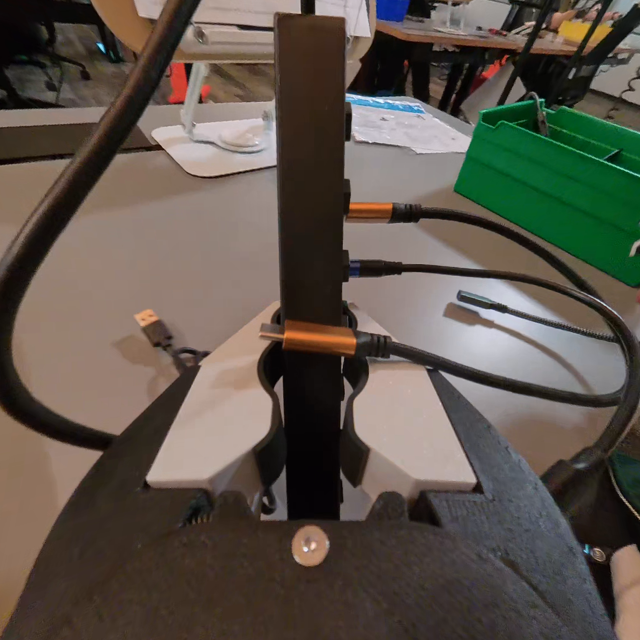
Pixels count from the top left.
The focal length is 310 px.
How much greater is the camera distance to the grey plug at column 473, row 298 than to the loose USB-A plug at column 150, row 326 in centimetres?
8.1 cm
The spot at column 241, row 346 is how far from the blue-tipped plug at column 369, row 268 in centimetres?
5.8 cm
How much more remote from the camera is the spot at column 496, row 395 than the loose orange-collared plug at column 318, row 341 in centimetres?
15.8 cm
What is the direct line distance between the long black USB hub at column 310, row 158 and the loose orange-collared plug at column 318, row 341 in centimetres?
5.3 cm
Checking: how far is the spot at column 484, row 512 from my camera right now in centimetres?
5.7 cm
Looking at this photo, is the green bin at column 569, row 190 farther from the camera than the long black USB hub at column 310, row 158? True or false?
true
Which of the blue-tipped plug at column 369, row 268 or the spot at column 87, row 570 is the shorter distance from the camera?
the spot at column 87, row 570
